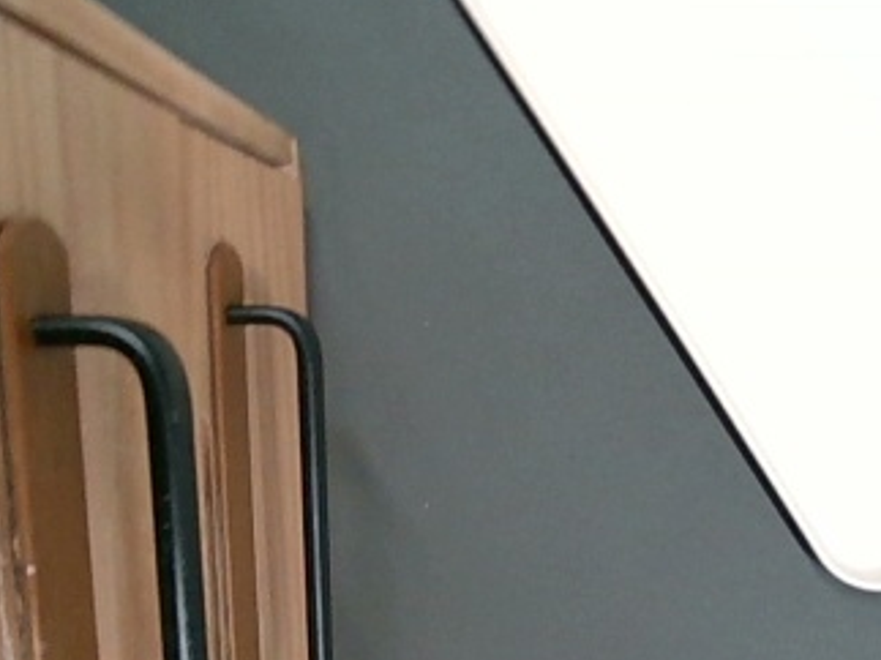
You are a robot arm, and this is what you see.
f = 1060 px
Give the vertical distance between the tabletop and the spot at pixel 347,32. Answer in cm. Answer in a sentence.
Its height is 0.0 centimeters.
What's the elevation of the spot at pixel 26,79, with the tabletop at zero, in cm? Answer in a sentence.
It's 26.8 centimeters up.
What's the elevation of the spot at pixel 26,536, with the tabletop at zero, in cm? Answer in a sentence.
Its height is 29.4 centimeters.
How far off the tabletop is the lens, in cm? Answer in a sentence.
It's 50.8 centimeters up.
